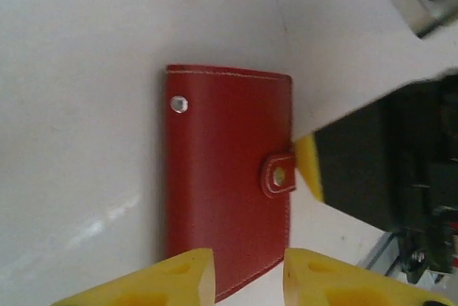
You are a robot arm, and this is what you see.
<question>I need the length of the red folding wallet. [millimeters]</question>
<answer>approximately 107 mm</answer>
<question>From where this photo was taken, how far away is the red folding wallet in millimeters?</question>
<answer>approximately 166 mm</answer>
